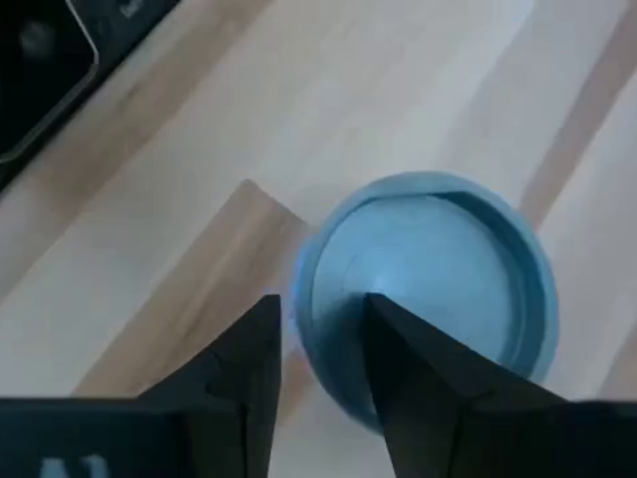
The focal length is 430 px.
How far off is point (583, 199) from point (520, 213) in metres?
0.022

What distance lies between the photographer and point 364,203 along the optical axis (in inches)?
4.09

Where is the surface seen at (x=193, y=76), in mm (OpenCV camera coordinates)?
(-36, -46, 119)

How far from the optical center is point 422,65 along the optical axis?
13.4 centimetres

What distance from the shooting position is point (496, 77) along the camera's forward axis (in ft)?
0.452

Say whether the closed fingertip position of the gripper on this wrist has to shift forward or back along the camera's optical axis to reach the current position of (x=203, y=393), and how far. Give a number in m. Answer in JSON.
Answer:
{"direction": "back", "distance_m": 0.052}

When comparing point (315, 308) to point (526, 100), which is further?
point (526, 100)

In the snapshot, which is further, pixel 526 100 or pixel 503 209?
pixel 526 100

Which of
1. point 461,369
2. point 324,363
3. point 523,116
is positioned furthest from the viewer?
point 523,116

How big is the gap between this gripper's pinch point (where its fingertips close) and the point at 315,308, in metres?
0.009

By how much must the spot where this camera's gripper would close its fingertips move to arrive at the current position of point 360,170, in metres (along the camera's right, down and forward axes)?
(0.011, -0.039, 0.016)

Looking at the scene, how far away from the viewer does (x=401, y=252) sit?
4.19 inches

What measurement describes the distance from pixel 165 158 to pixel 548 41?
0.125m

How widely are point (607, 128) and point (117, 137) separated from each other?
0.486ft

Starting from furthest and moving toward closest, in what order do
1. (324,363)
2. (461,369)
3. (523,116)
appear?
1. (523,116)
2. (324,363)
3. (461,369)

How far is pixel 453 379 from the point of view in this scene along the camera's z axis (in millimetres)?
67

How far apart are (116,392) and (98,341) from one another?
0.013 m

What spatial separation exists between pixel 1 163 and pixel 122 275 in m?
0.042

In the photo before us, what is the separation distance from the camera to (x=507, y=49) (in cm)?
14.0

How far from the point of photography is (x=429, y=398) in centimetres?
7.1

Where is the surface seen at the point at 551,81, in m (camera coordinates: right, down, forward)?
(0.073, -0.049, 0.141)

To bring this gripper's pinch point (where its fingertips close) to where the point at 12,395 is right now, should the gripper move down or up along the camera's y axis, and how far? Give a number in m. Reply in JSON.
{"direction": "down", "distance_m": 0.019}

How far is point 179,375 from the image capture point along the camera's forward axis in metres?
0.063

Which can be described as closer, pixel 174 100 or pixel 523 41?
pixel 174 100

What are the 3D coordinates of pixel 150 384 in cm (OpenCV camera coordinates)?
(-4.3, 3.7, 10.6)

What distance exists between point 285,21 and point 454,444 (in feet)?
0.383

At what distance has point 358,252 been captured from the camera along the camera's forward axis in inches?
4.11
